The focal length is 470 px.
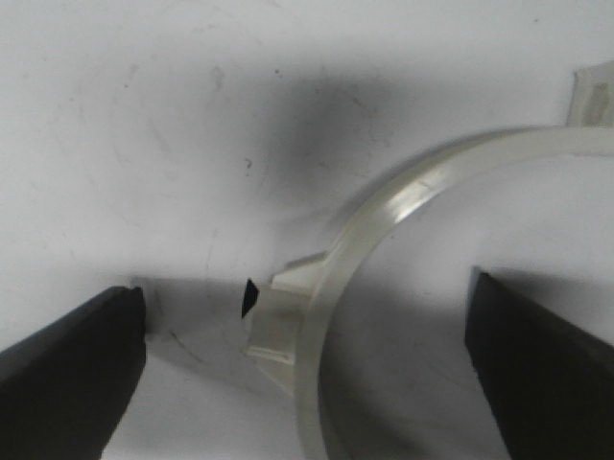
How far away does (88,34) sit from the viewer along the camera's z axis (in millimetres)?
119

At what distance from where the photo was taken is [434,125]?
0.119 meters

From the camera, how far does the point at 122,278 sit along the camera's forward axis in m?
0.126

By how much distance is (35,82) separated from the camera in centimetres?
12.1

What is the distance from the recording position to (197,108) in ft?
0.395

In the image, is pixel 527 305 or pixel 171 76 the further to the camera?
pixel 171 76

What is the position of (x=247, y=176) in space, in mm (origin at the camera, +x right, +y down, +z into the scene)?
(-16, -8, 122)

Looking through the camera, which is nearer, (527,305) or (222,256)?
(527,305)

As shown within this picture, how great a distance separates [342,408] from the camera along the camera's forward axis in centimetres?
12.8

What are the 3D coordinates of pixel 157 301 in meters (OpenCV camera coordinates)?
(-0.040, 0.025, 0.126)

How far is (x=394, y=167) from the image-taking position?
0.120 metres

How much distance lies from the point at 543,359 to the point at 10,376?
0.090 metres

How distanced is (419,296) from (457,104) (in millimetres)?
50

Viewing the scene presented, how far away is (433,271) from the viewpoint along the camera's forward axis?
0.123 m

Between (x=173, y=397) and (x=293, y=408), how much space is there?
0.033 meters

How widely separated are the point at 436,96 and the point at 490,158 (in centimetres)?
2.1

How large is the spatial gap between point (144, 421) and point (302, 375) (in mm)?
51

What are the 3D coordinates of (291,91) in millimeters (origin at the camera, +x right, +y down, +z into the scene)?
(-4, -30, 119)

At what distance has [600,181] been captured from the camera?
0.119 metres

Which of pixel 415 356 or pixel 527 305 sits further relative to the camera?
pixel 415 356

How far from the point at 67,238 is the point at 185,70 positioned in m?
0.054
